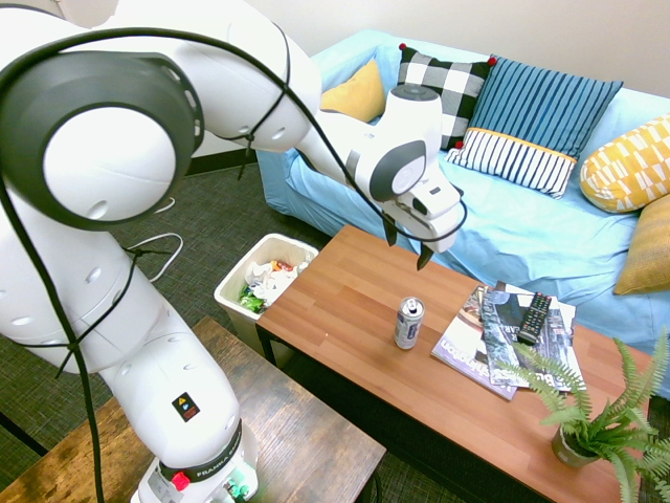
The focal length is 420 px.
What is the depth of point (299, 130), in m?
0.395
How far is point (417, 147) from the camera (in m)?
0.574
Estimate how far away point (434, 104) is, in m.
0.582
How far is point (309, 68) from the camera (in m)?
0.383
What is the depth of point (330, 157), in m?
0.602
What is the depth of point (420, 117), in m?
0.575
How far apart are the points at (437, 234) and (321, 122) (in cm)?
25.6
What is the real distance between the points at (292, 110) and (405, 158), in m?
0.229
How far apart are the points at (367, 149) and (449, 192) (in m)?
0.175
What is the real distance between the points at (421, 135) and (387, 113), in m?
0.057
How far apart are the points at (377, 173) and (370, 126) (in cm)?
8.6
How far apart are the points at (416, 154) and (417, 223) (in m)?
0.177
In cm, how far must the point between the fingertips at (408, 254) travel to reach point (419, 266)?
4.7
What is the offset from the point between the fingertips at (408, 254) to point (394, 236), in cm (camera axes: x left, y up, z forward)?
2.9, 3.6, 0.6
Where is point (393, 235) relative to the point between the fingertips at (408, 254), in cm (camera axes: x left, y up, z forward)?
3.2, 3.8, 0.2
